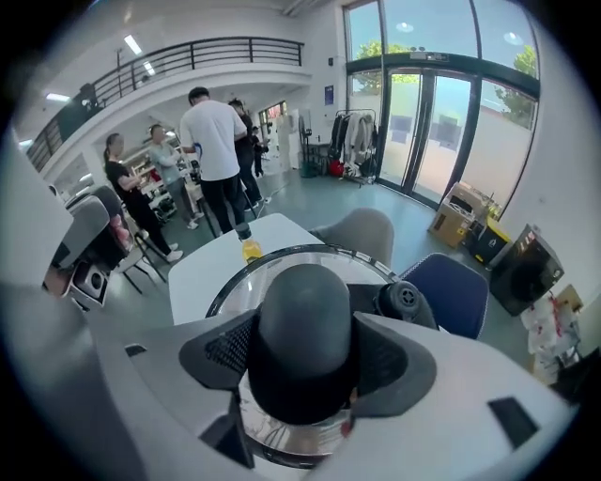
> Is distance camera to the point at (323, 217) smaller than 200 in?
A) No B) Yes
B) Yes
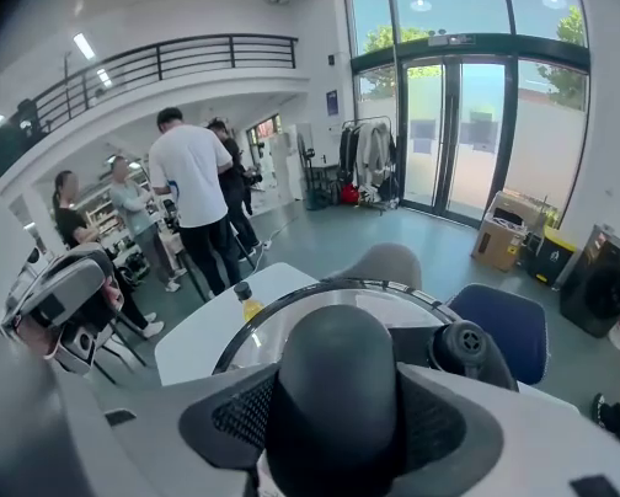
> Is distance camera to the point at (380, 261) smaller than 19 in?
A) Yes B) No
B) No
